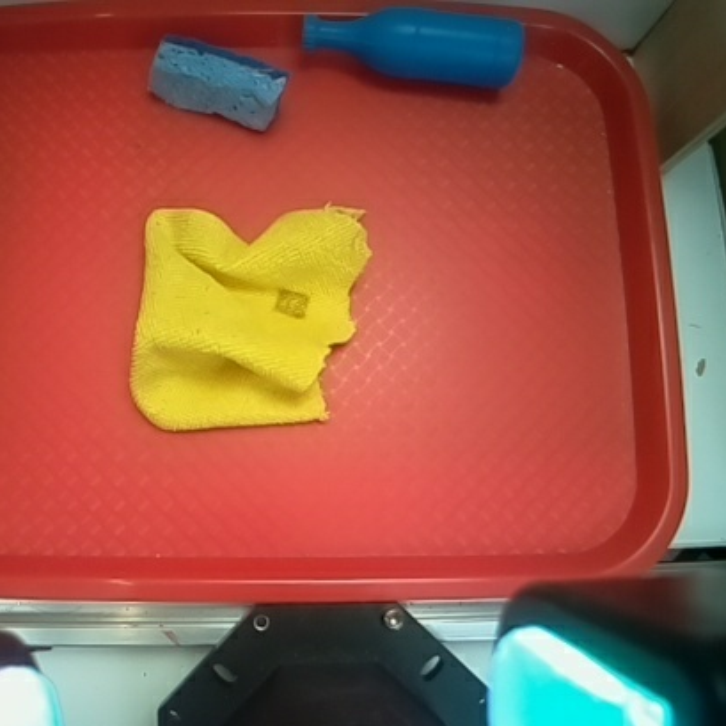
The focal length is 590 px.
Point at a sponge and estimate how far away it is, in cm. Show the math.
Pixel: (219, 80)
Opposite edges: (151, 64), (279, 101)
Span in the image = √((279 − 151)² + (101 − 64)²) = 133 px
Physical span ≈ 6.8 cm
Distance from the camera = focal length × physical span ÷ span in the image = 590 × 6.8 ÷ 133 = 30.2 cm
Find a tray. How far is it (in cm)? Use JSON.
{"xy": [520, 446], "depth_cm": 29.3}
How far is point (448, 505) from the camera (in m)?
0.290
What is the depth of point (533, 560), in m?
0.287
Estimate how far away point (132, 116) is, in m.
0.302
